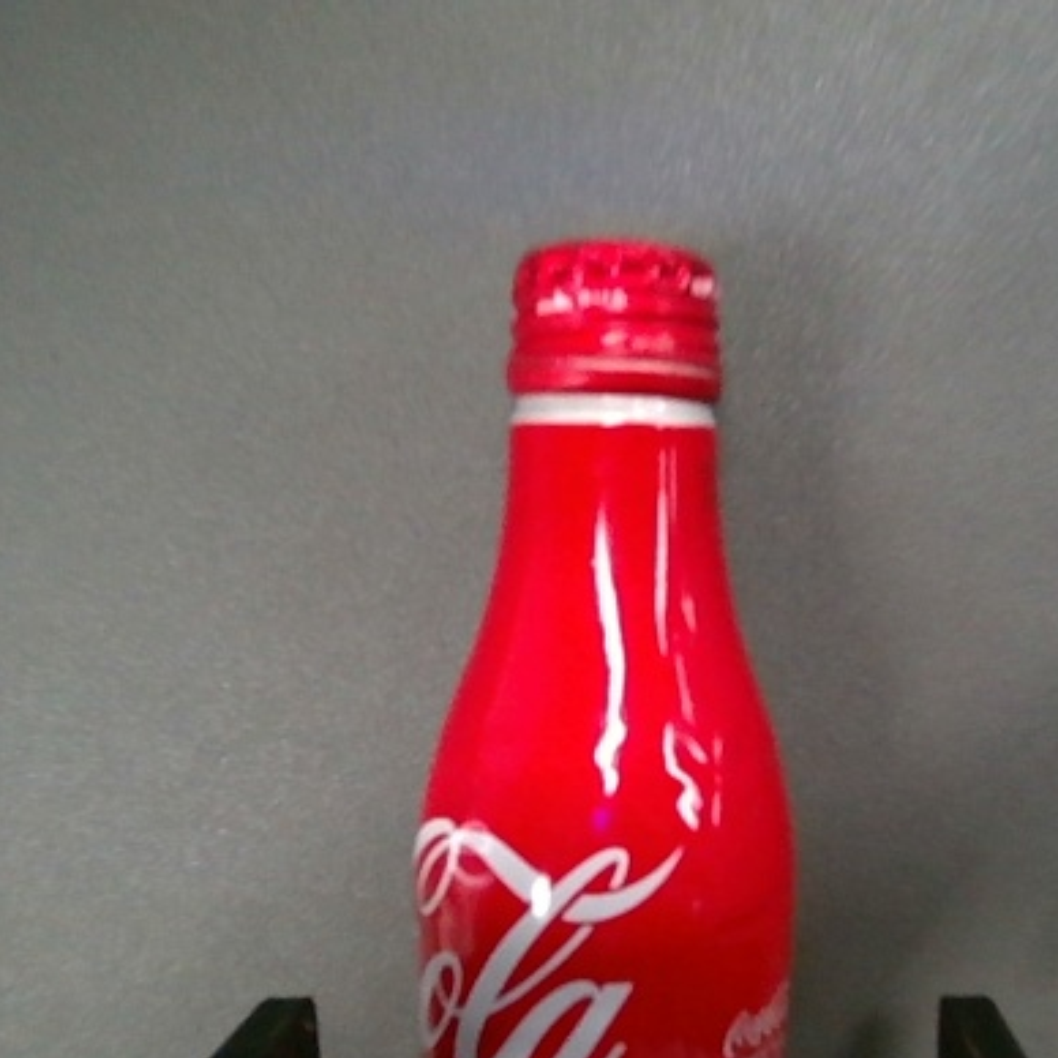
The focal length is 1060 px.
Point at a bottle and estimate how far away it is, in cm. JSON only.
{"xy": [606, 830], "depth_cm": 11.8}
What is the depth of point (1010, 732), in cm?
16.5
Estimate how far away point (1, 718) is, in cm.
17.5
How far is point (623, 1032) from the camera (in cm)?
11.9
